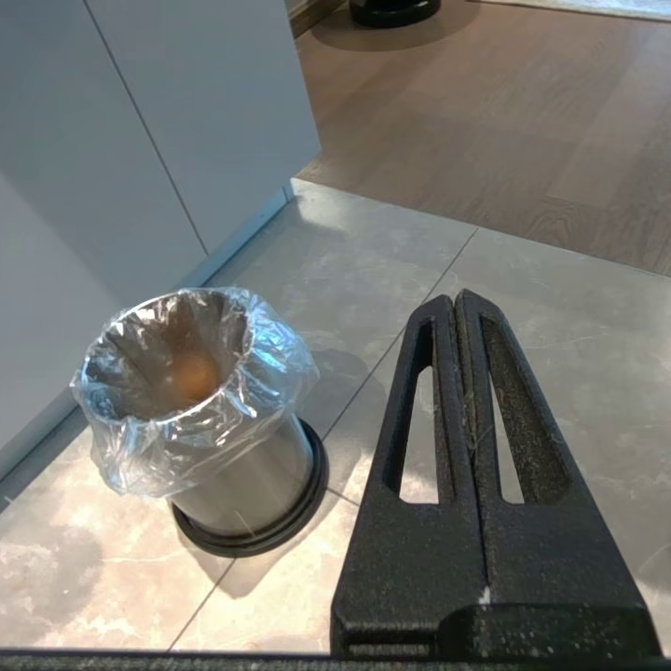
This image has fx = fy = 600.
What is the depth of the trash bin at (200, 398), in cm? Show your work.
Real span ~ 34.9 cm
Edge pixels: (169, 294), (247, 554)
Span in the image = sqrt((247 - 169)**2 + (554 - 294)**2) = 271 px
Distance = focal length * real span / span in the image = 600 * 34.9 / 271 = 77.3 cm
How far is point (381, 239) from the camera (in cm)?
115.7
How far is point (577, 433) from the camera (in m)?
0.843
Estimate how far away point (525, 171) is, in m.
1.244
